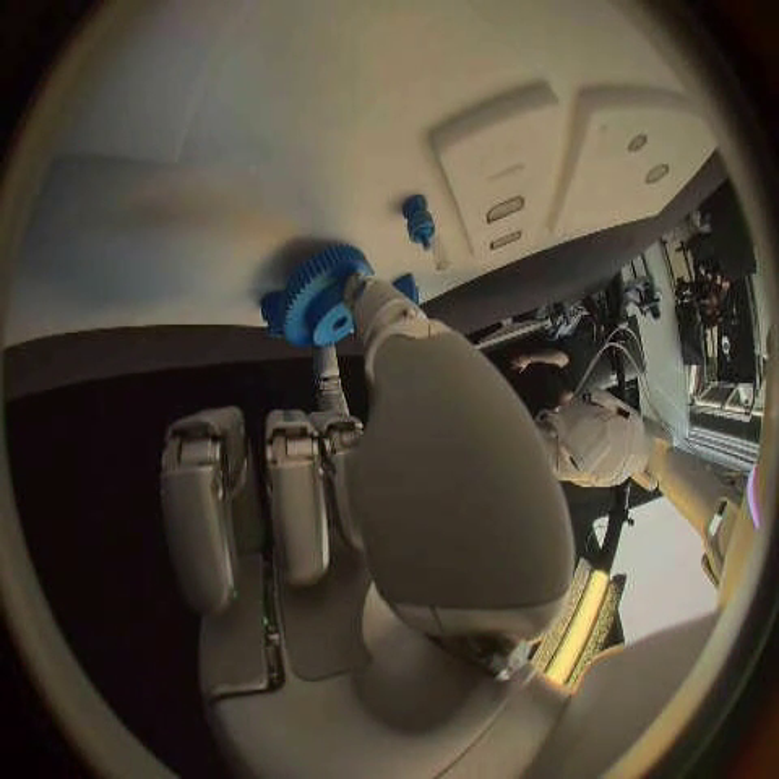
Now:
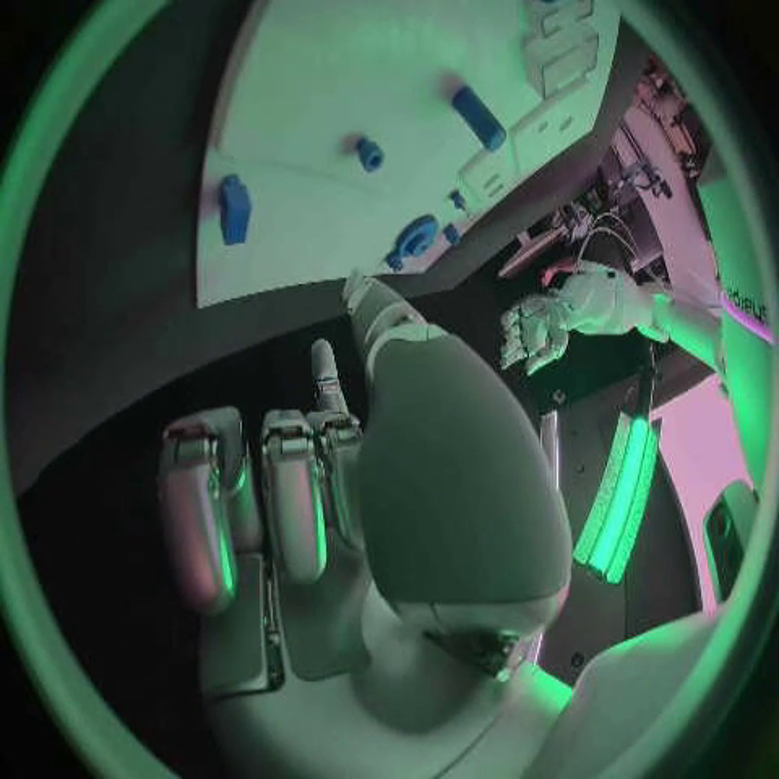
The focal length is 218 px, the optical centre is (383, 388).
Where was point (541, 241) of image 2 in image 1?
[521, 328]
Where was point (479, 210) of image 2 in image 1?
[466, 267]
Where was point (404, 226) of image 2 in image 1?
[281, 249]
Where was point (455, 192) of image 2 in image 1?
[416, 200]
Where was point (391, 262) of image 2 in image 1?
[266, 316]
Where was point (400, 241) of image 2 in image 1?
[274, 279]
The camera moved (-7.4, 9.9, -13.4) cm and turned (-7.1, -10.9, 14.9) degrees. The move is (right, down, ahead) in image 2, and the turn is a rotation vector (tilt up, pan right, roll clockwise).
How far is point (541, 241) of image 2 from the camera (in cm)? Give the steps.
In image 1: (521, 328)
Lens distortion: too large to triangulate
Depth ≈ 117.6 cm
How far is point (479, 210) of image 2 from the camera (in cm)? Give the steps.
In image 1: (466, 267)
Lens distortion: too large to triangulate
Depth ≈ 28.7 cm
